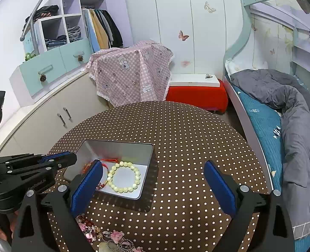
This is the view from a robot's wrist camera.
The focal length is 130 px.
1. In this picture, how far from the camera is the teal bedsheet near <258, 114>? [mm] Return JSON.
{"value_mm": 711}
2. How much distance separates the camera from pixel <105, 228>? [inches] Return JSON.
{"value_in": 6.1}
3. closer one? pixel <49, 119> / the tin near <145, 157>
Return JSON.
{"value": "tin near <145, 157>"}
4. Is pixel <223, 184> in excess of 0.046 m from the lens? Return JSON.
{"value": true}
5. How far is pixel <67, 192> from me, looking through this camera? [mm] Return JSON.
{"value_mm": 61}
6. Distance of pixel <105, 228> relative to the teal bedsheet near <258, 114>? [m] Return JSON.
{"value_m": 1.006}
